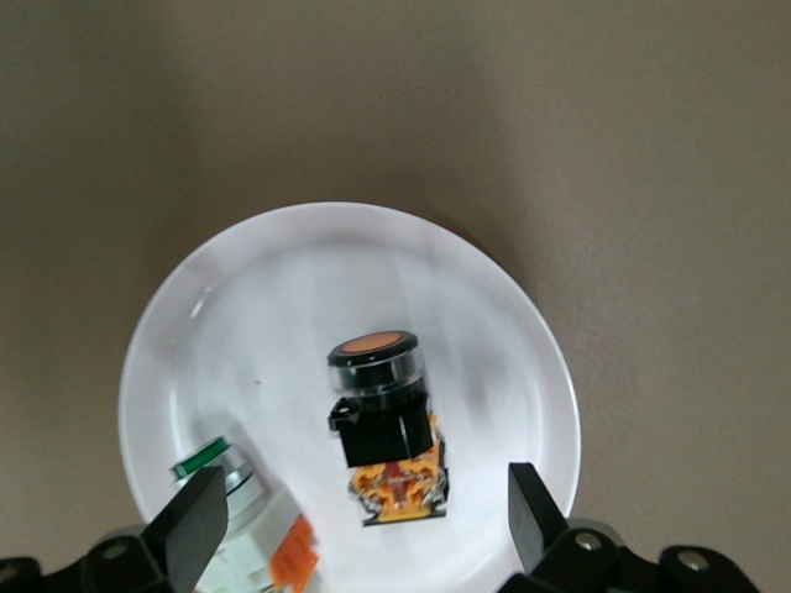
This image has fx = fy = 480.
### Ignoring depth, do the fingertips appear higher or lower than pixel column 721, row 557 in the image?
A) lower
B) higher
B)

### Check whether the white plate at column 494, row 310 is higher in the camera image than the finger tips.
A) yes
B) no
A)

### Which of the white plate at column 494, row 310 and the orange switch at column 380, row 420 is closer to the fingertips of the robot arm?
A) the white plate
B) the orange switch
B)

